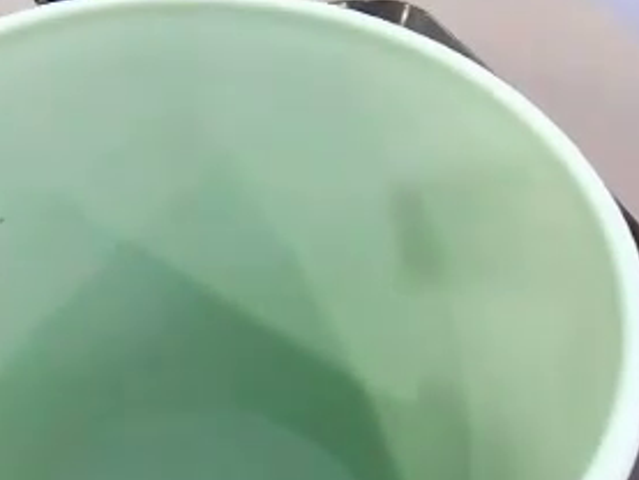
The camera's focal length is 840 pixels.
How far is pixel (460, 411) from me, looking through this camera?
12.5 centimetres
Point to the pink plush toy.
not in this picture
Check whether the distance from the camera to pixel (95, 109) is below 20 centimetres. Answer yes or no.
yes
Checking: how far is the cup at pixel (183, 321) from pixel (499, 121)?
7.0 centimetres
